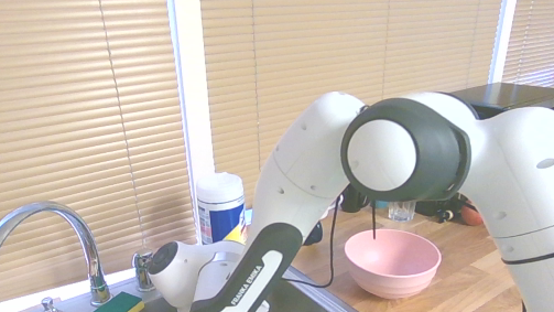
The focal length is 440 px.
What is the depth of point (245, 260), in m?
0.59
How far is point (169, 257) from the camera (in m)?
0.73
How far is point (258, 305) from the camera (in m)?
0.63
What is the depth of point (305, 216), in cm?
56.7
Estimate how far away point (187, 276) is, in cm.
73.1
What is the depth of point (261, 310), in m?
0.87
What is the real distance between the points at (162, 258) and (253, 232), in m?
0.23
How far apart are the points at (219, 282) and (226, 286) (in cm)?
6.8
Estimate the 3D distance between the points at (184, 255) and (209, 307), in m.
0.12
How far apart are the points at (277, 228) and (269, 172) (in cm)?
7.4
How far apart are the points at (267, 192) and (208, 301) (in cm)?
20.0
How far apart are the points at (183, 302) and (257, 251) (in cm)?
24.1
